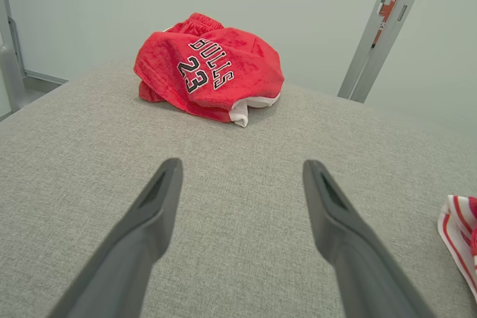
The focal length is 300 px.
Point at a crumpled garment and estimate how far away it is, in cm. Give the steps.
Location: (208, 76)
Opposite edges: (141, 47), (280, 91)
Span in pixels = sqrt((280 - 141)**2 + (91 - 47)**2) = 146 px
Physical span ~ 17.2 cm
Distance from the camera = focal length * physical span / span in pixels = 300 * 17.2 / 146 = 35.3 cm
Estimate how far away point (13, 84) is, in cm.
73.6
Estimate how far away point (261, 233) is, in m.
0.248
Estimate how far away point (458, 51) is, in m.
0.713
